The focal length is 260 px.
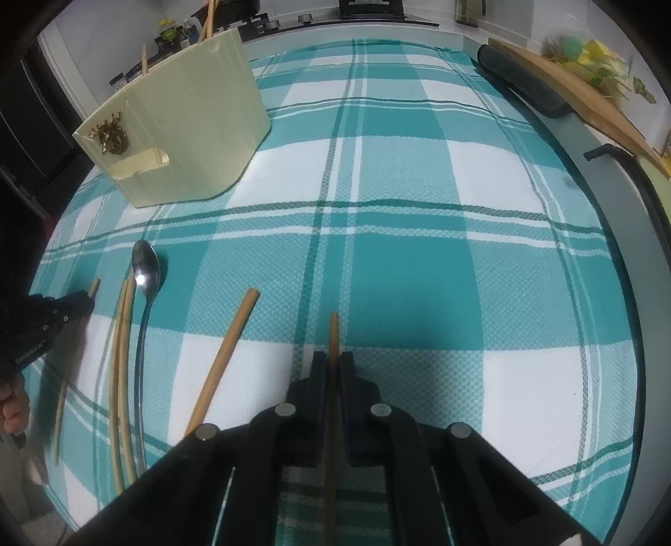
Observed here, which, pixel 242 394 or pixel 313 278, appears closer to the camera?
pixel 242 394

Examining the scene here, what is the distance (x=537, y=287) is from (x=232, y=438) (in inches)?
6.81

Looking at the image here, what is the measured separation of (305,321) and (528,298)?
0.132m

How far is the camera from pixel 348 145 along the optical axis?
19.2 cm

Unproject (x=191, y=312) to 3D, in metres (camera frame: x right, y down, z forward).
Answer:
(-0.091, 0.014, 0.150)

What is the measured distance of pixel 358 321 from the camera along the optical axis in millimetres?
132

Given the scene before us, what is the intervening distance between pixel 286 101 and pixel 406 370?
31.6 cm

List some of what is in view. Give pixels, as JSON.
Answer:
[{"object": "dark roll", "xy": [523, 84]}, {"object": "wooden board", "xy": [558, 88]}]

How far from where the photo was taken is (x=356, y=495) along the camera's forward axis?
0.313 ft

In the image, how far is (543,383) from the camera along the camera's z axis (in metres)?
0.099

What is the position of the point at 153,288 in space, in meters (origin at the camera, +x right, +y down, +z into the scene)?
(-0.132, -0.002, 0.158)

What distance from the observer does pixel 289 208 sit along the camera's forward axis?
17.1 cm

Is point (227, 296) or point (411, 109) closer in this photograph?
point (227, 296)

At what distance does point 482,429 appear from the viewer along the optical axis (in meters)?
0.098

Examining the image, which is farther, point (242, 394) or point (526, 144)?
point (526, 144)

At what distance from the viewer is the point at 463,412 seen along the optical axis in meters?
0.104

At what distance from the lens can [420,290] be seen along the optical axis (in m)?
0.133

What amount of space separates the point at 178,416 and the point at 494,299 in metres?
0.197
